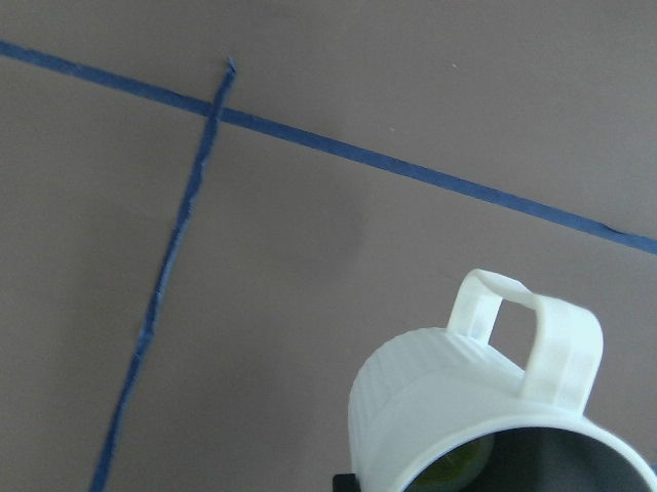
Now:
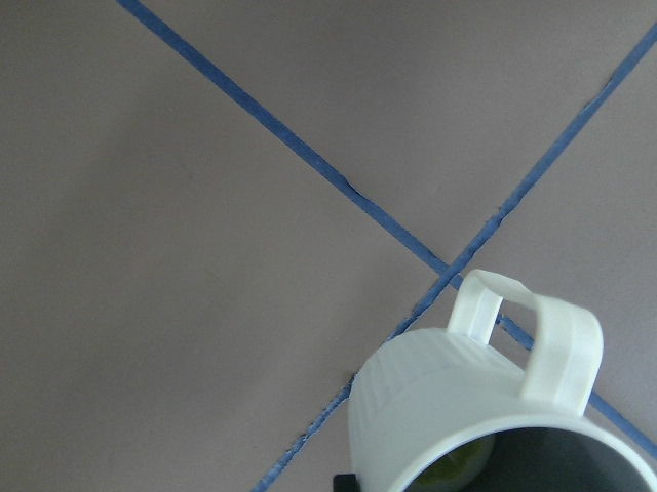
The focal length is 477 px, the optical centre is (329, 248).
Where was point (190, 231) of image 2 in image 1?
hidden
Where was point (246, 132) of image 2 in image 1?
[500, 222]
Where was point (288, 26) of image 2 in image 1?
[502, 109]
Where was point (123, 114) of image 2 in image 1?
[385, 253]
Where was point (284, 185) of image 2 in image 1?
[552, 254]
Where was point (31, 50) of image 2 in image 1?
[285, 232]
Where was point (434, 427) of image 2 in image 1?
moved
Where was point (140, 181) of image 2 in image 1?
[421, 308]
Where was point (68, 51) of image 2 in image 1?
[317, 219]
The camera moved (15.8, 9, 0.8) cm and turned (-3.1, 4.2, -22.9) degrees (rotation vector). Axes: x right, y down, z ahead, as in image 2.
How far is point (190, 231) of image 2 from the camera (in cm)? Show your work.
Match in image 1: hidden, so can't triangulate
Depth ≈ 34.9 cm
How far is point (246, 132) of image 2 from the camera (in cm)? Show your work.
Match in image 1: (500, 222)
Lens distortion: small
With the camera's turn undone = (500, 222) rotated by (3.1, -4.2, 22.9) degrees = (464, 258)
Shift in x = 464 - 246 = 218 px
Pixels from centre = 464 - 329 = 135 px
Depth = (focal length × move right - pixels from centre × move ahead) / shift = (477 × 15.8 - 135 × 0.8) / 218 = (7536.6 - 108) / 218 = 7428.6 / 218 = 34.1 cm
